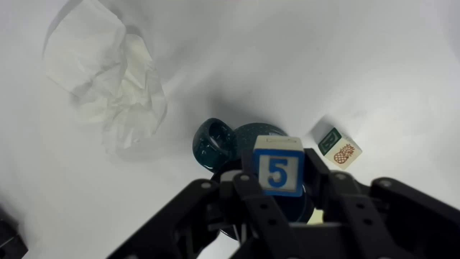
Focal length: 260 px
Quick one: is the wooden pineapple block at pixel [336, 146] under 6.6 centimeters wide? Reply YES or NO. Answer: YES.
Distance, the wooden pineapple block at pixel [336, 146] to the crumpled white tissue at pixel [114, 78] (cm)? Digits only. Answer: 24.0
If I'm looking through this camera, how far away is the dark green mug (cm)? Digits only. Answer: 24.8
